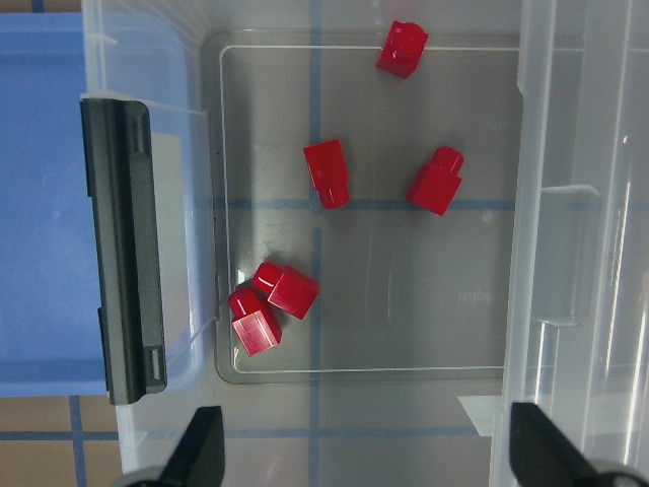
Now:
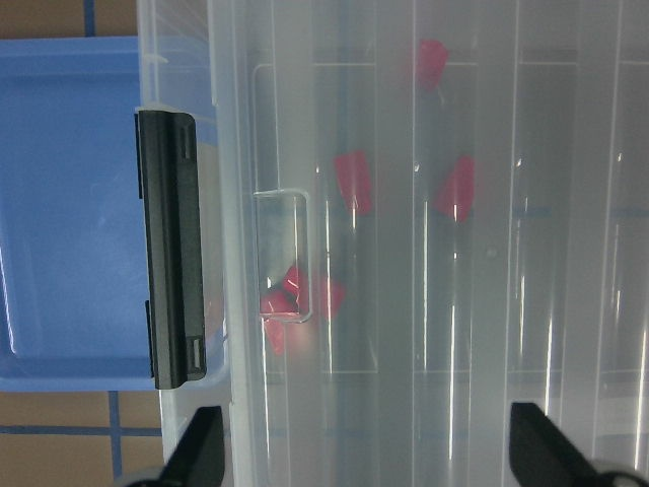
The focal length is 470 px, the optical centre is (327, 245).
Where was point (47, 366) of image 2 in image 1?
[0, 370]
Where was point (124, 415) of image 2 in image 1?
[86, 419]
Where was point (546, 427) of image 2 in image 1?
on the gripper
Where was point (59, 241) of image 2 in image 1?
[9, 237]
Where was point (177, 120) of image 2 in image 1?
[128, 109]
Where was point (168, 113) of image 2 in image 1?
[118, 101]
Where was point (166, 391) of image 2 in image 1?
[123, 406]
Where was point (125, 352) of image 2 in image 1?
[85, 354]
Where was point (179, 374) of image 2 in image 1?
[137, 388]
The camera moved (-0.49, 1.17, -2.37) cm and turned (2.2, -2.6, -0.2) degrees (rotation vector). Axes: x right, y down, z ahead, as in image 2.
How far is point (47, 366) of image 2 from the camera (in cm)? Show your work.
In image 1: (0, 370)
Lens distortion: small
Corrected for the turn = (0, 370) rotated by (-2.2, 2.6, 0.2) degrees = (27, 384)
Shift in x = 27 - 47 = -20 px
Pixels from centre = 27 - 327 = -300 px
Depth = (focal length · move right - pixels from centre · move ahead) / shift = (470 · (-0.49) - (-300) · (-2.37)) / (-20) = (-230.3 - 711) / (-20) = -941.3 / (-20) = 47.1 cm
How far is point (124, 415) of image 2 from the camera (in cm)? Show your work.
In image 1: (86, 419)
Lens distortion: small
Corrected for the turn = (86, 419) rotated by (-2.2, 2.6, 0.2) degrees = (108, 435)
Shift in y = 435 - 415 = 20 px
Pixels from centre = 435 - 245 = 190 px
Depth = (focal length · move down - pixels from centre · move ahead) / shift = (470 · 1.17 - 190 · (-2.37)) / 20 = (549.9 - (-450.3)) / 20 = 1000.2 / 20 = 50.0 cm
